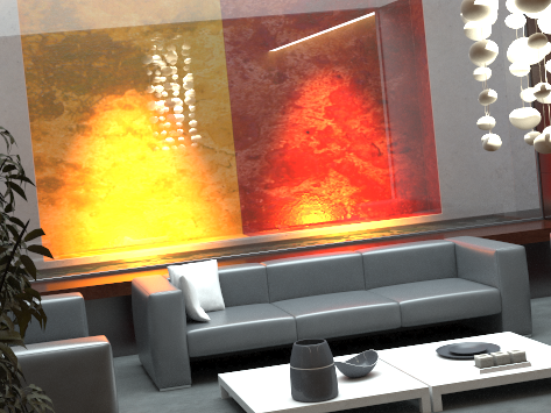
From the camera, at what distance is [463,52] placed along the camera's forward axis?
30.3ft

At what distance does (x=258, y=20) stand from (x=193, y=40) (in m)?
0.58

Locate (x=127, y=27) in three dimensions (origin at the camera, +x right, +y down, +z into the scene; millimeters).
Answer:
(-1223, -1484, 8432)

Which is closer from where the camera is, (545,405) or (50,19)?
(545,405)

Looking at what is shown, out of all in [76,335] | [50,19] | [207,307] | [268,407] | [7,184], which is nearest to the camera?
[7,184]

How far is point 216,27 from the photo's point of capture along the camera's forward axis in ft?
28.3

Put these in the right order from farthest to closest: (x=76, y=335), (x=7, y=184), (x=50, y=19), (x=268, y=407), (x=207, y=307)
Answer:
(x=50, y=19) → (x=207, y=307) → (x=76, y=335) → (x=268, y=407) → (x=7, y=184)

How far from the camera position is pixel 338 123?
29.4 feet

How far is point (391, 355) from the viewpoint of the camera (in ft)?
22.0

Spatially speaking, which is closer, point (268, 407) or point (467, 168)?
point (268, 407)

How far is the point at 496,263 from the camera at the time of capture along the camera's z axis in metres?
7.48

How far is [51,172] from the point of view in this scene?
27.4 feet

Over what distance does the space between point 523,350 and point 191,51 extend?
3867 mm

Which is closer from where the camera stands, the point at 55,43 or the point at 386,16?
the point at 55,43

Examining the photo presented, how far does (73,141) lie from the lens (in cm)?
837

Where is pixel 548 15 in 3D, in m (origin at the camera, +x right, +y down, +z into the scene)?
(1.12, -0.79, 4.33)

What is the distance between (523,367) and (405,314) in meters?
1.29

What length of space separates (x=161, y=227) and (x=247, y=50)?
1.66 m

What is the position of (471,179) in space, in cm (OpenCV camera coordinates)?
(173, -24, 931)

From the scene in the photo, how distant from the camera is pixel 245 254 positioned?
879 centimetres

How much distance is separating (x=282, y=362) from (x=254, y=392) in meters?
1.37

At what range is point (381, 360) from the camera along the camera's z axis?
21.8 feet

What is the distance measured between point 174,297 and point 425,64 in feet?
11.6
